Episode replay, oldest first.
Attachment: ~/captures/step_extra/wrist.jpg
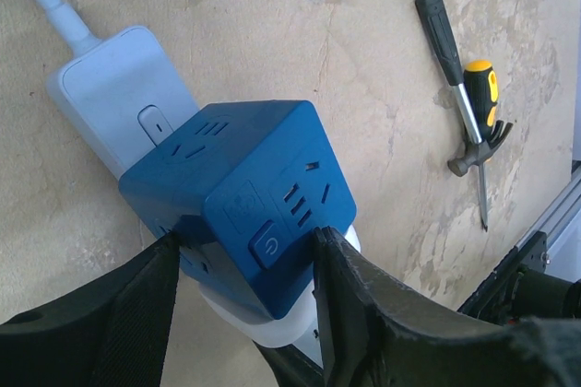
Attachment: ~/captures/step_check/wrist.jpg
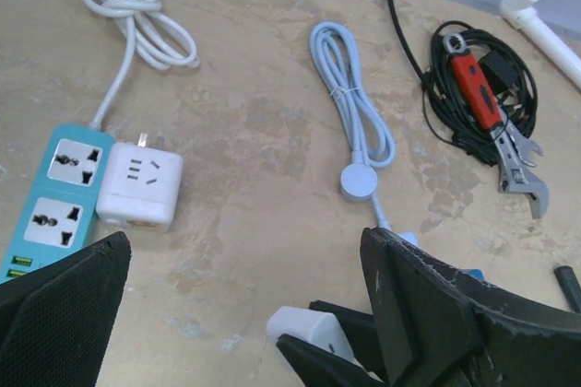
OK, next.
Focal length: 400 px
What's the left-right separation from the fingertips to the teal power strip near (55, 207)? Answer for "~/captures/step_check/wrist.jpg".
15.7 centimeters left.

